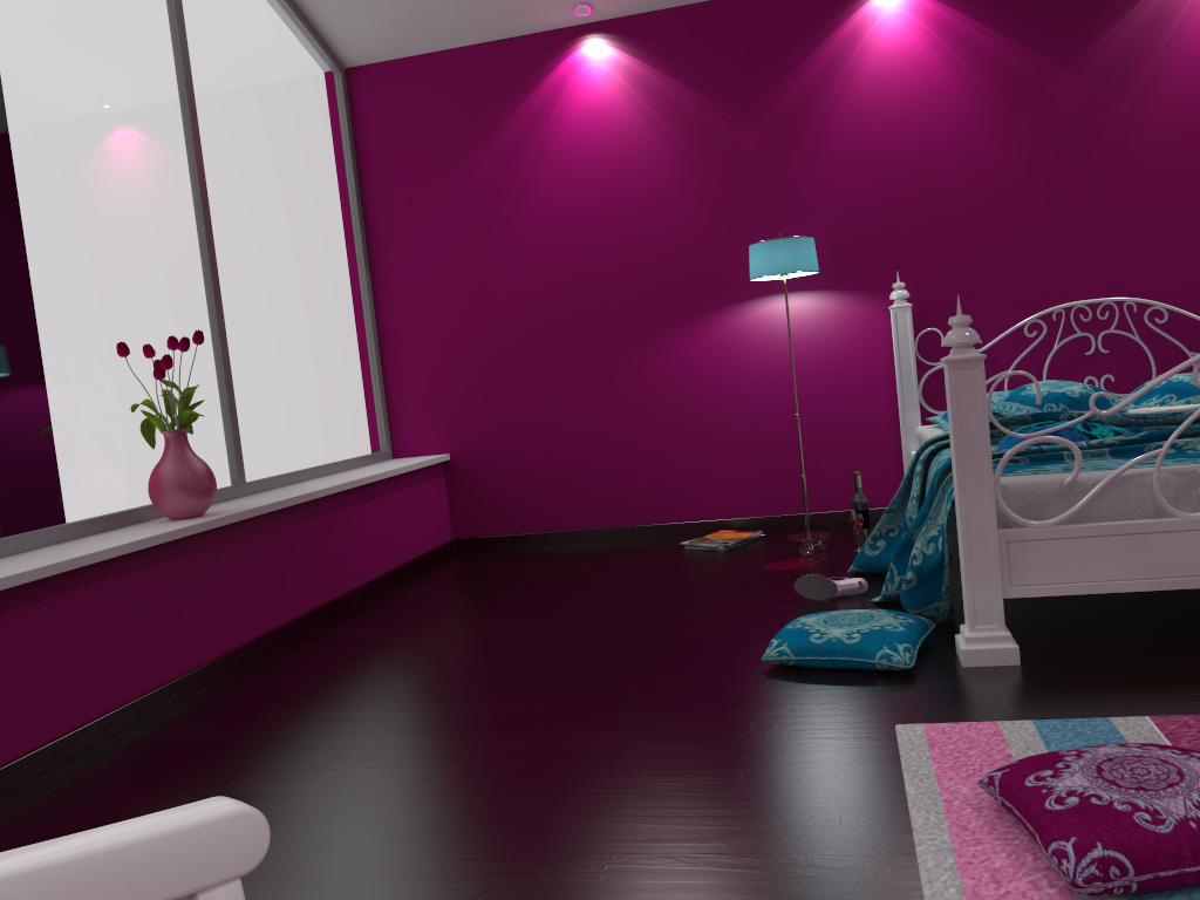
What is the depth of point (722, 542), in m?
4.748
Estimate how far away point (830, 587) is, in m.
3.453
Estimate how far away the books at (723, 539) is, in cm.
474.7
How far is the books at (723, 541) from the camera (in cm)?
475.4
